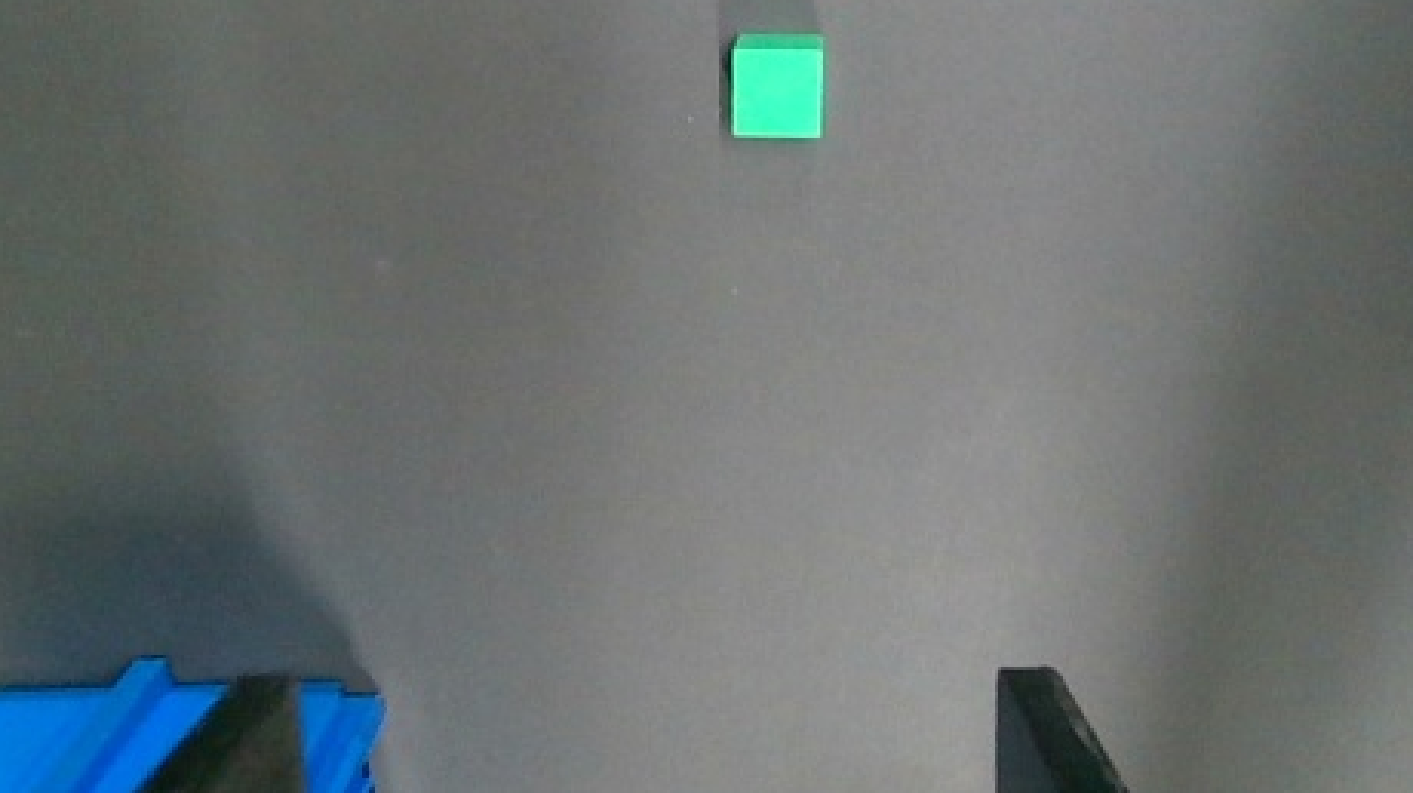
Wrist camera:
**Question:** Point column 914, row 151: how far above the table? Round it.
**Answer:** Approx. 0 cm

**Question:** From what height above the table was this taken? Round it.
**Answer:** Approx. 49 cm

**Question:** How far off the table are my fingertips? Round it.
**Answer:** Approx. 36 cm

